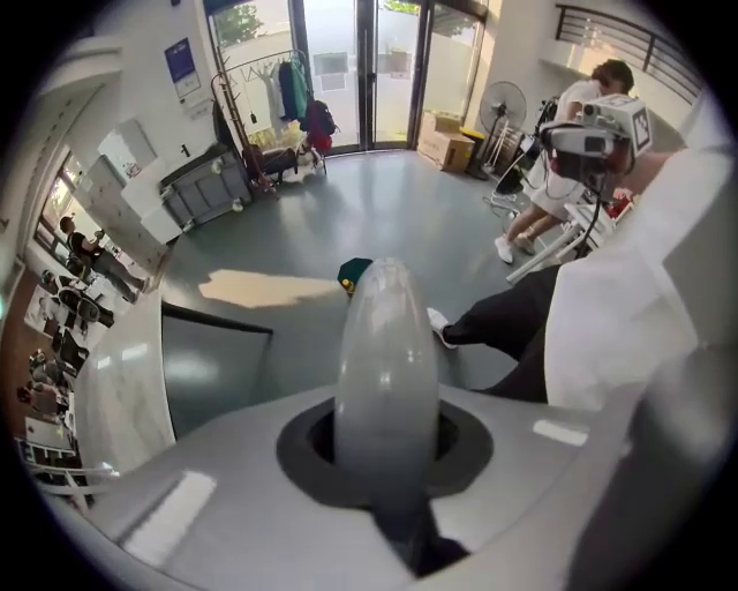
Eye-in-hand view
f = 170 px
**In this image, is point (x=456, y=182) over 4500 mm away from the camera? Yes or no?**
no

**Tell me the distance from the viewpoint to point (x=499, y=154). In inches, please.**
77 in

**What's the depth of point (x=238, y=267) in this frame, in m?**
1.23 m

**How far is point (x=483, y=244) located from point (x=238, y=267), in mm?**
2127 mm

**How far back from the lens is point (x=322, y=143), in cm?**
163 cm

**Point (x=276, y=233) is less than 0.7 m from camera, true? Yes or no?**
no

